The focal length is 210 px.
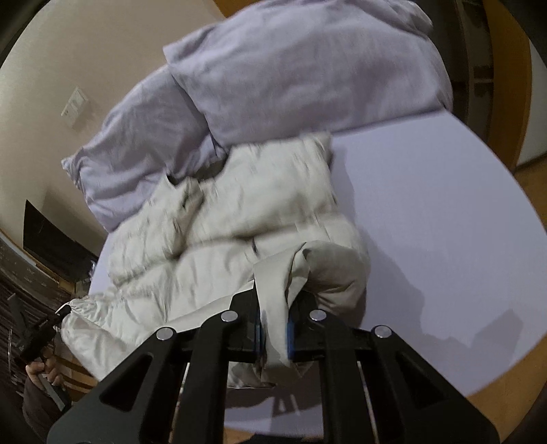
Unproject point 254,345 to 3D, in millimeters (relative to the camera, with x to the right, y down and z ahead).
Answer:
(-7, 44, 66)

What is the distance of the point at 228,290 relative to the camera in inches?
9.71

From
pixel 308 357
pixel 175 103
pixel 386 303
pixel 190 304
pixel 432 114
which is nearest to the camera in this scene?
pixel 308 357

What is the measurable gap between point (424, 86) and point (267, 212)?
16.46 inches

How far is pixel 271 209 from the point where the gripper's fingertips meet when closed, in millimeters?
139

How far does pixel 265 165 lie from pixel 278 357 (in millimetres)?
288

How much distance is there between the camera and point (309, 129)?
398mm

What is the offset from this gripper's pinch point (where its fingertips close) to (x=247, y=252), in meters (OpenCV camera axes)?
(-0.035, 0.004, 0.145)

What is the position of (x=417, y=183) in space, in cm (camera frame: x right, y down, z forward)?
(20.9, -5.6, 25.1)

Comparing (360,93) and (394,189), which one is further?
(360,93)

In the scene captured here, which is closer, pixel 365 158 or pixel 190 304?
pixel 190 304

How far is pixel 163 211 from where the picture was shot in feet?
1.246

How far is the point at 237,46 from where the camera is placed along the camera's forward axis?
30.0 centimetres

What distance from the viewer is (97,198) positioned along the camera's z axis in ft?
1.779

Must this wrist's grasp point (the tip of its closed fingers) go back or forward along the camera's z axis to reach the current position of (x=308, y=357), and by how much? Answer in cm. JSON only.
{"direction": "back", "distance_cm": 6.6}

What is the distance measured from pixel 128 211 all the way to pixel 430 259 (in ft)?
2.461

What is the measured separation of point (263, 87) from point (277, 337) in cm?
40.5

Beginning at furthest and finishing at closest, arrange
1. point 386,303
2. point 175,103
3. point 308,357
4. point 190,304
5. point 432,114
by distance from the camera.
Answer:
point 175,103
point 432,114
point 190,304
point 386,303
point 308,357

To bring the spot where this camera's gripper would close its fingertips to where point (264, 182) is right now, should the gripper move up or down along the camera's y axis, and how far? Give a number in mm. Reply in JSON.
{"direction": "up", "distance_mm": 89}

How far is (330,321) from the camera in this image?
0.074 m

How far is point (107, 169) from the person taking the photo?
498 millimetres

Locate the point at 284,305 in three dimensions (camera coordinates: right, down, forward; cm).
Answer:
(0.5, 3.5, 8.4)

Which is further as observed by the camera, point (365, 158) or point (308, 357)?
point (365, 158)

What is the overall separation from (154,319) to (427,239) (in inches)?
15.58

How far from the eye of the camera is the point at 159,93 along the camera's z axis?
399 mm

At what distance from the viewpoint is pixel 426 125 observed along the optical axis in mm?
302

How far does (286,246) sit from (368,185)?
158 millimetres
